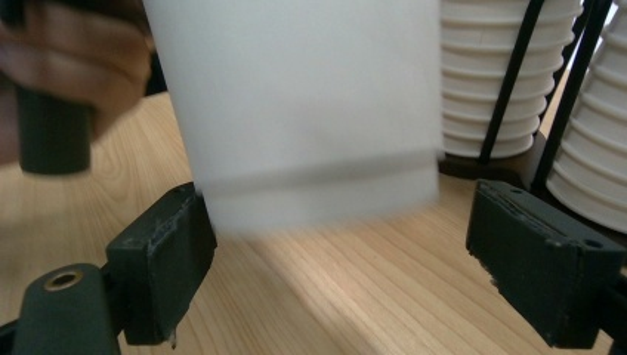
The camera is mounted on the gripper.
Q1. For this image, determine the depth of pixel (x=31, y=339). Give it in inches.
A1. 1.9 inches

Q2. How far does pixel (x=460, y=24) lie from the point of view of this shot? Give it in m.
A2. 0.190 metres

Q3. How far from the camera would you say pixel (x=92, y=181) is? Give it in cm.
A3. 26.5 centimetres

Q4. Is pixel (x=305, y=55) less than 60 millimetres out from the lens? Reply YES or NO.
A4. NO

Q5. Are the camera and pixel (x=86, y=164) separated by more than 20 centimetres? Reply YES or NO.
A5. NO

